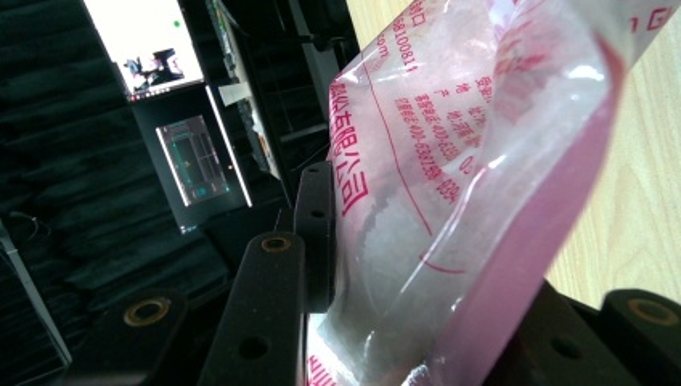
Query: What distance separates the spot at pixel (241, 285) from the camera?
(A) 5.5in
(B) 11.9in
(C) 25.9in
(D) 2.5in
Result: (D)
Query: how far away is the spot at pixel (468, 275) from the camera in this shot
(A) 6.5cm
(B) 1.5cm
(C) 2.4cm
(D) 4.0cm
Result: (A)
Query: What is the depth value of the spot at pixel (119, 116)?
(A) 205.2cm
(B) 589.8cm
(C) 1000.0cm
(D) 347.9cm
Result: (A)
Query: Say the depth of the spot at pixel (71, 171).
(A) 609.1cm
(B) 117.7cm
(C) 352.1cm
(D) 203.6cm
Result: (D)
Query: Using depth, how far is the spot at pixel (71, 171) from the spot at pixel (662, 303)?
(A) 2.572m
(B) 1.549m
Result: (A)
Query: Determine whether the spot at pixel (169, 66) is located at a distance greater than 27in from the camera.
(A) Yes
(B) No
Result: (A)
